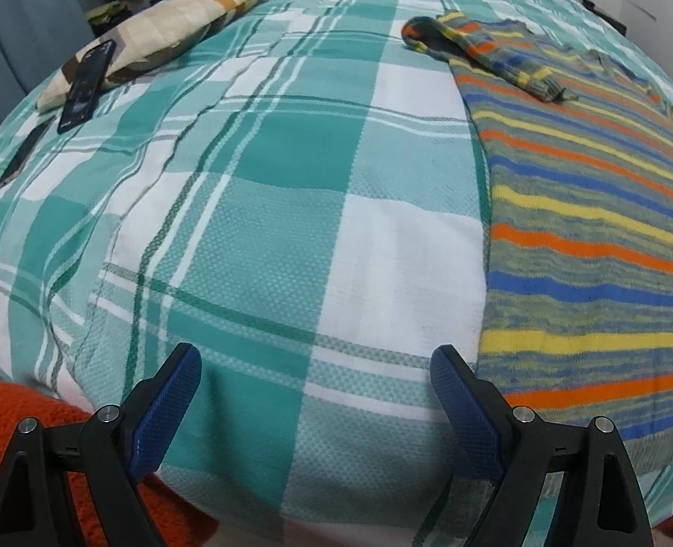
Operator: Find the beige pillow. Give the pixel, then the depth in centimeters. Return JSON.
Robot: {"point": [163, 32], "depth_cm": 27.2}
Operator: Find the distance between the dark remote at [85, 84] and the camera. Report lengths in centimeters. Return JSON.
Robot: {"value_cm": 28.5}
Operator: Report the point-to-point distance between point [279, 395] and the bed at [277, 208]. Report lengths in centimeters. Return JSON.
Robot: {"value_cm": 9.3}
